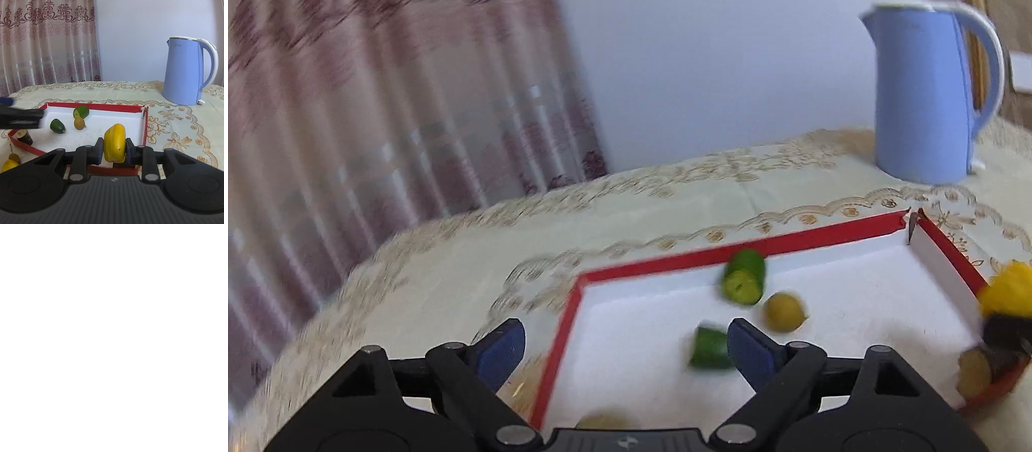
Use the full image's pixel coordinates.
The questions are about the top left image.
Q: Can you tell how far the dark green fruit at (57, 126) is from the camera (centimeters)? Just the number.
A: 28.4
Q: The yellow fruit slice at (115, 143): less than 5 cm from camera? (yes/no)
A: no
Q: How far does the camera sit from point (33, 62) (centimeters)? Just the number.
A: 85.5
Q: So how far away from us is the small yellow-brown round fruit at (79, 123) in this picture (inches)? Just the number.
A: 11.6
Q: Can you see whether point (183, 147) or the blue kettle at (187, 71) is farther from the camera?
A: blue kettle at (187, 71)
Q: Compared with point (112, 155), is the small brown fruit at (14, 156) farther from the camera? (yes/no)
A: yes
